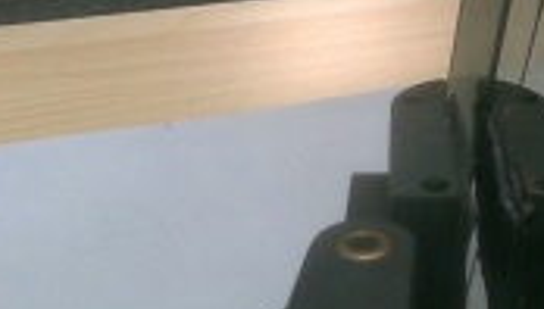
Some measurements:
the spot at x=126, y=73 depth (from camera) = 32.9cm.
the spot at x=82, y=138 depth from viewpoint = 27.1cm.
the spot at x=411, y=35 distance to camera = 35.2cm.
distance between the spot at x=226, y=263 and the spot at x=126, y=73 = 13.1cm.
